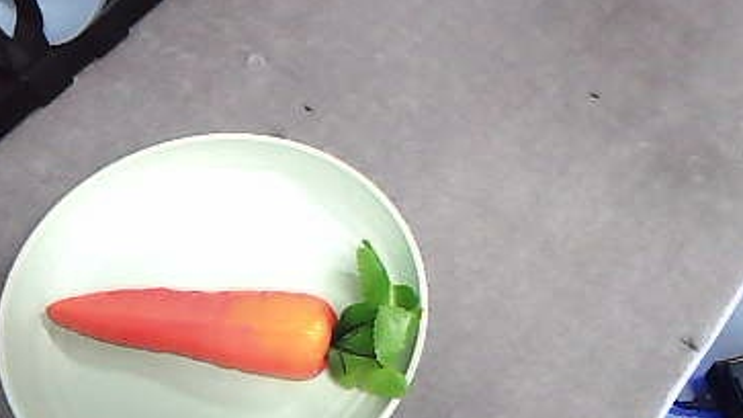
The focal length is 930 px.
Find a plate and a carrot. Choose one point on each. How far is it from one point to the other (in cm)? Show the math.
Plate: pixel (226, 210), depth ≈ 48.5 cm
Carrot: pixel (267, 332), depth ≈ 42.8 cm
Offset across the image ≈ 7.0 cm
Depth offset = 48.5 - 42.8 = 5.7 cm
Straight-line distance = √(offset across the image² + depth offset²) = √(7.0² + 5.7²) = 9.0 cm
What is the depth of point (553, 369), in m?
0.461
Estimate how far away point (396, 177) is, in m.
0.509
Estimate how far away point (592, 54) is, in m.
0.552
